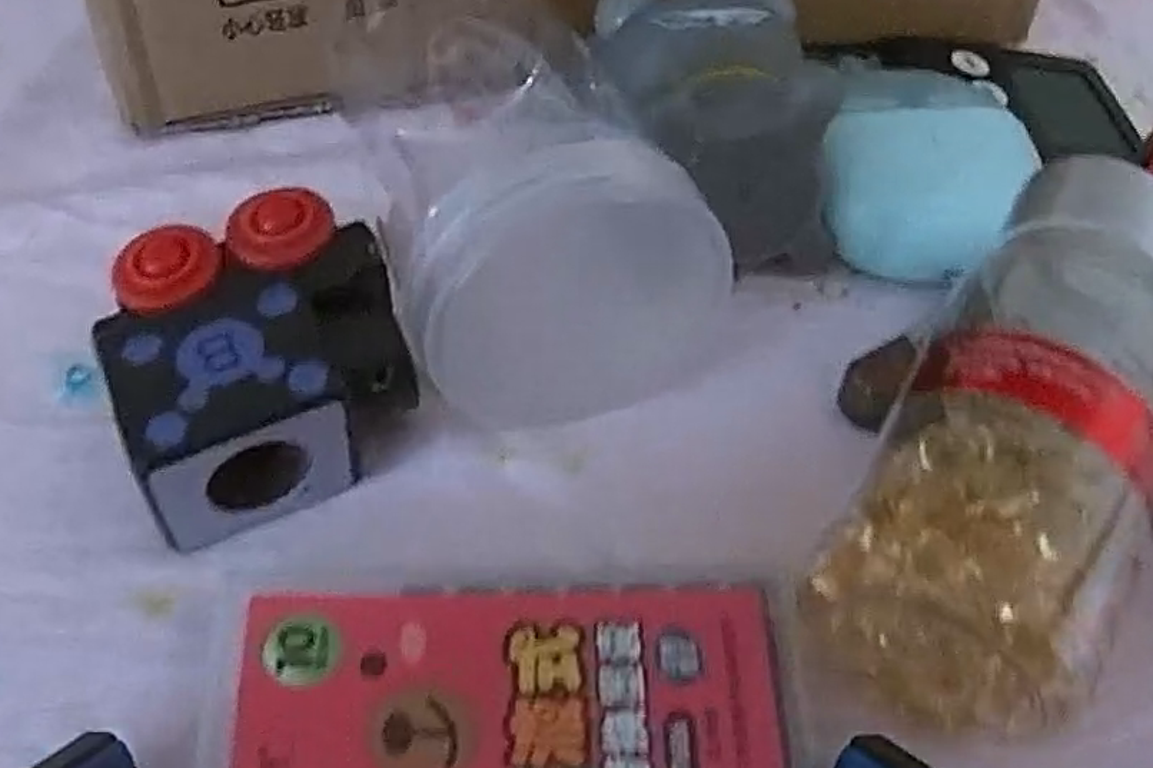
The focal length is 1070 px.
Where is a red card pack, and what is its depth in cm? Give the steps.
Position in the image: (422, 741)
Endpoints: (229, 743), (788, 736)
Apparent size = √((788 − 229)² + (743 − 736)²) = 559 px
Physical size ≈ 7.8 cm
Distance from the camera = focal length × physical size / apparent size = 1070 × 7.8 / 559 = 14.9 cm
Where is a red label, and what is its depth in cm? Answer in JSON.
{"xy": [1017, 366], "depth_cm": 13.3}
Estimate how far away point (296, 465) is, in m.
0.168
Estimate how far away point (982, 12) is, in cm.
24.9
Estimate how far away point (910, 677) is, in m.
0.144
